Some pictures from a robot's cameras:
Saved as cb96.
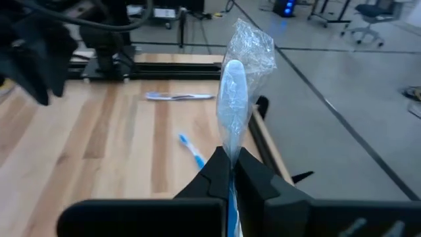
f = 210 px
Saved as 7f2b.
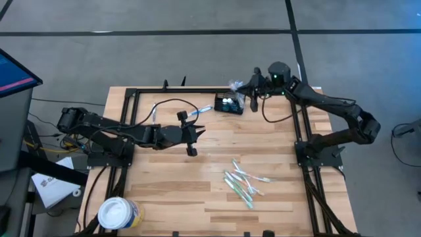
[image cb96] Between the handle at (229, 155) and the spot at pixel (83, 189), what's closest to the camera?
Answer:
The handle at (229, 155)
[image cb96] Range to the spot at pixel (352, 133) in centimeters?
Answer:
187.1 cm
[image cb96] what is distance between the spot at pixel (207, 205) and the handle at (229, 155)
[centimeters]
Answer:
5.8 cm
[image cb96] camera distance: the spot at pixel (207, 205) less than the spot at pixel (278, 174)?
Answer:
Yep
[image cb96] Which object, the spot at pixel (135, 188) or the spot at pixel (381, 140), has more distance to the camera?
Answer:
The spot at pixel (381, 140)
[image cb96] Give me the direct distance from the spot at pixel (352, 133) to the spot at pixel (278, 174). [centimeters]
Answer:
184.0 cm
